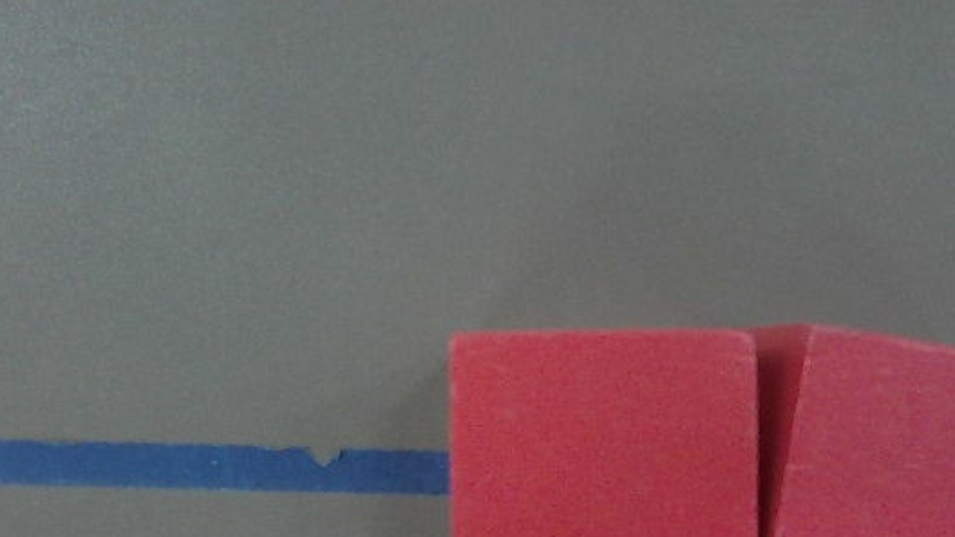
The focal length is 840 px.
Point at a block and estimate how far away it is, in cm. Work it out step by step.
Location: (605, 443)
Opposite edges: (452, 485), (756, 479)
Apparent size = sqrt((756 - 452)^2 + (485 - 479)^2) = 304 px
Real size ≈ 5.1 cm
Distance from the camera = focal length * real size / apparent size = 840 * 5.1 / 304 = 14.1 cm
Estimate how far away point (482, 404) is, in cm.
14.1
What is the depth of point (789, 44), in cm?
18.8
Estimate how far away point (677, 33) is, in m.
0.188
